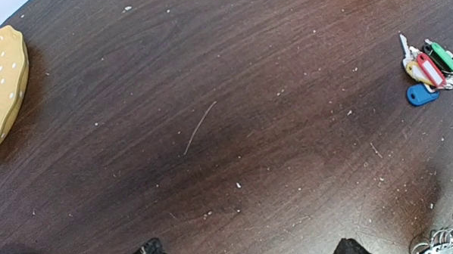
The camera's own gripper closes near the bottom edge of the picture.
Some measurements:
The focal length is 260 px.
Operator: how far sideways is the blue tag near 420,96 from the tool tip
Give it in m. No need to be exact. Count right as positive.
Robot: 0.18
Operator: From the tips of the fingers, how far forward along the approach axis is the blue tag near 420,96 in m? No need to be exact.
Robot: 0.16
Operator: quick one: wrist camera frame, up or down for the fingers to point at the blue tag near 420,96
Robot: up
